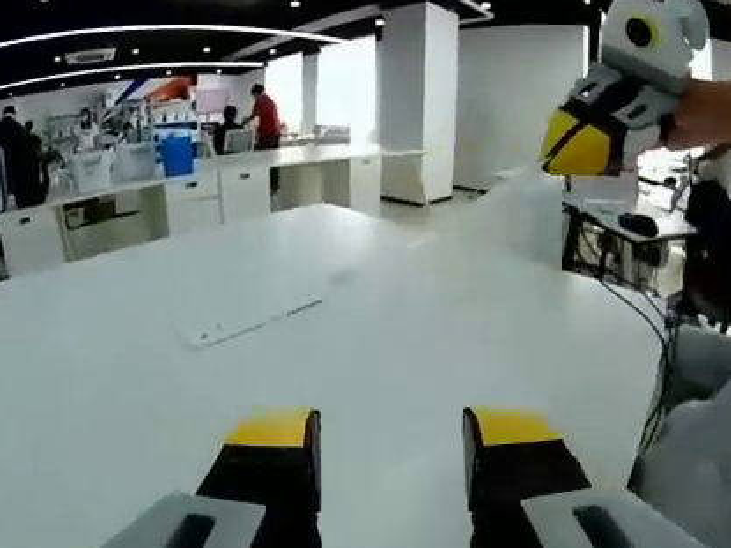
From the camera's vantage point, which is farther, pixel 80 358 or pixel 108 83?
pixel 108 83

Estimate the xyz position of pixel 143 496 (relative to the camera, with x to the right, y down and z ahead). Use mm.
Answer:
(-230, 235, 285)

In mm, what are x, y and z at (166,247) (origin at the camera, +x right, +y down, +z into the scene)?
(-567, -63, 953)

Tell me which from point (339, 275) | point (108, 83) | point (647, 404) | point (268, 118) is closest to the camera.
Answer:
point (647, 404)

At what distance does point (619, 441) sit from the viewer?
340 millimetres

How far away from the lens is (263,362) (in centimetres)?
52.3

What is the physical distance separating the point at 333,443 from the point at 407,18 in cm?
495.6

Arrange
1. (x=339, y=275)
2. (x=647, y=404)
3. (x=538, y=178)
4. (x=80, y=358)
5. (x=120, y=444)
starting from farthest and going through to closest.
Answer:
1. (x=339, y=275)
2. (x=80, y=358)
3. (x=647, y=404)
4. (x=120, y=444)
5. (x=538, y=178)

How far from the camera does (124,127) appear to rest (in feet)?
16.919

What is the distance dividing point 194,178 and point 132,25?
3.596 metres

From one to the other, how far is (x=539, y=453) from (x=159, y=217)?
2.853 metres

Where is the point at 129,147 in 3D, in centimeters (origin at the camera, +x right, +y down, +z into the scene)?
(-169.7, -84.5, 215.5)

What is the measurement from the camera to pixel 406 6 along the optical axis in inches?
153.04

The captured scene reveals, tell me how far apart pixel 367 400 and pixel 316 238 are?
2.111 ft

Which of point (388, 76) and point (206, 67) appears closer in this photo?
point (388, 76)

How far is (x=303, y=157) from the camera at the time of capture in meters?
3.139

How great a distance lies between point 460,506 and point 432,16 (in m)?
4.945

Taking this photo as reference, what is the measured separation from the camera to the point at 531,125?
4.364m

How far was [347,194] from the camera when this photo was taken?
10.913 ft

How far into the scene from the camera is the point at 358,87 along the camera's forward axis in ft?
17.697

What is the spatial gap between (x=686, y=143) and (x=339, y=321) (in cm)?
56.0

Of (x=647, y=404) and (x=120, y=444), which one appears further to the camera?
(x=647, y=404)

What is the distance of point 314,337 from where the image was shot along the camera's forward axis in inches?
23.20
